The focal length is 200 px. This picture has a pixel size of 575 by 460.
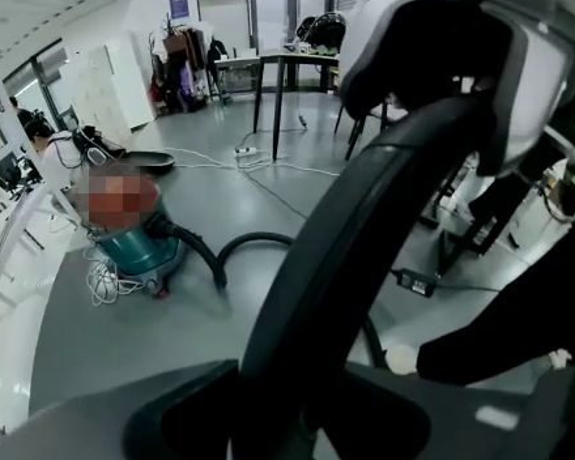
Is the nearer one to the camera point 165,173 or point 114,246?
point 114,246

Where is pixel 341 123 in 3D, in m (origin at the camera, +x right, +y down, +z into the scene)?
(0.685, -1.353, 2.370)

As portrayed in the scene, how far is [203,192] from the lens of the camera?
1212mm

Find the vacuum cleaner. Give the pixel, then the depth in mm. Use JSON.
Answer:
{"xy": [140, 252], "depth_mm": 606}

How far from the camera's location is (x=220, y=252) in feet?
2.704

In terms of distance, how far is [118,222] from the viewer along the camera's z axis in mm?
503

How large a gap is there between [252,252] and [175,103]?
12.560ft

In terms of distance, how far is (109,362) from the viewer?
465 millimetres

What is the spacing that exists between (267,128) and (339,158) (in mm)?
980

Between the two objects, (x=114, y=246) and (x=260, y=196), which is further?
(x=260, y=196)

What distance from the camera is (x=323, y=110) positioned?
2867mm

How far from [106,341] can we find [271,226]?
3.001 feet

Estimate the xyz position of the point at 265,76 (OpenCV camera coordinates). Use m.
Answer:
(-0.406, -3.314, 3.759)

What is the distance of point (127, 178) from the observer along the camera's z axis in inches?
21.09

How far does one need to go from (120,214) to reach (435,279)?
130.3cm

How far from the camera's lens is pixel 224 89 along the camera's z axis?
3515 mm

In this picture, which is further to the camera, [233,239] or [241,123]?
[241,123]

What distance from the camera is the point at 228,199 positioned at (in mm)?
1162
